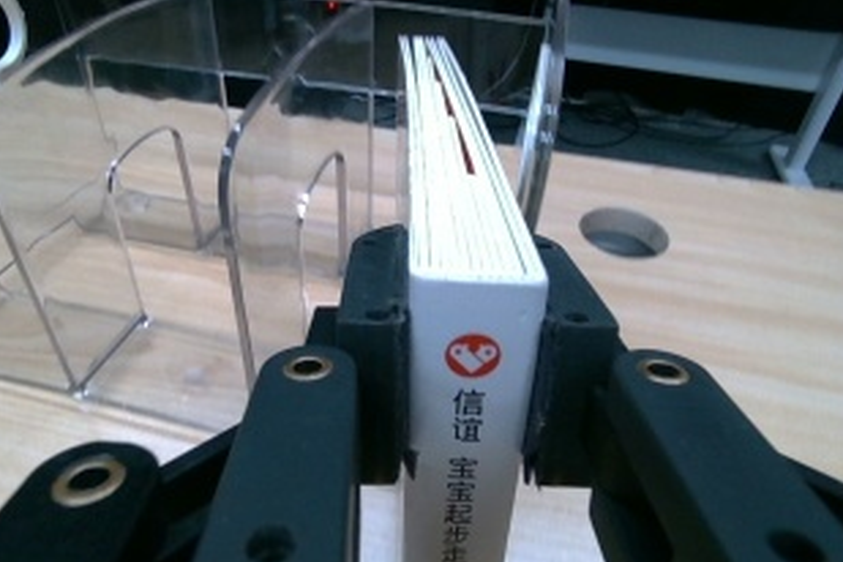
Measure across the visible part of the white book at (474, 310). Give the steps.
Actual size ≈ 1.7 cm
Endpoints: (411, 311), (545, 310)
Size in the image = √((545 - 411)² + (311 - 310)²) = 134 px
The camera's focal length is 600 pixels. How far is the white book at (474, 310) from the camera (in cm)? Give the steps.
Depth = focal length · actual size / size in the image = 600 · 1.7 / 134 = 7.6 cm
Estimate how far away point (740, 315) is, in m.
0.288
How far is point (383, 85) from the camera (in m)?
0.271
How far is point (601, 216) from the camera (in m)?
0.358
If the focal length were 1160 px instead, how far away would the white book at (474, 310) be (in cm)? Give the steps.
Depth = focal length · actual size / size in the image = 1160 · 1.7 / 134 = 14.7 cm
